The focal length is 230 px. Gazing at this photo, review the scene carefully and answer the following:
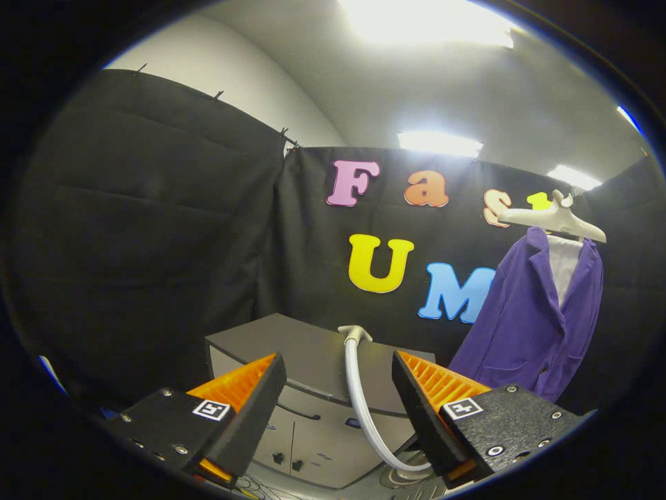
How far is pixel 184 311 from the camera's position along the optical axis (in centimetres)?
77.3

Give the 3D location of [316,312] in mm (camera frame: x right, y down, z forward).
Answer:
(-82, 353, 1089)

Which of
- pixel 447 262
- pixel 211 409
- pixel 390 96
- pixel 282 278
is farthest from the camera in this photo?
pixel 390 96

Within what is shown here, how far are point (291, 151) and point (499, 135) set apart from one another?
2.450 meters

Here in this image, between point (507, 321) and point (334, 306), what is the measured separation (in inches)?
32.43

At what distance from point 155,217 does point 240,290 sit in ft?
1.872

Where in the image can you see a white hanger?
[553,219]

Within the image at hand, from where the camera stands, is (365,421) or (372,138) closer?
(365,421)

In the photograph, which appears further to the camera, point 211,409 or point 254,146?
point 254,146

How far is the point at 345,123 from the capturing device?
2.410m

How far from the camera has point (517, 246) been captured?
1.390ft

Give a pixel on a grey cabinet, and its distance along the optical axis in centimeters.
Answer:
(304, 361), 45.8 centimeters

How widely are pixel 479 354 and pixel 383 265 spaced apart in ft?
2.326

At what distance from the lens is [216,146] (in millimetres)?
839

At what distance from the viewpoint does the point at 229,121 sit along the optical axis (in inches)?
33.90

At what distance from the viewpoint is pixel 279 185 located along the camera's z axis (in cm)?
117.0

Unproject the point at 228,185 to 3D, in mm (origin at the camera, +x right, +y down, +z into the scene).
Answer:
(-481, -347, 934)

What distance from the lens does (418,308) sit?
3.255 feet

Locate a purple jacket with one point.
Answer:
(533,319)

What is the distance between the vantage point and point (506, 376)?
32.9cm
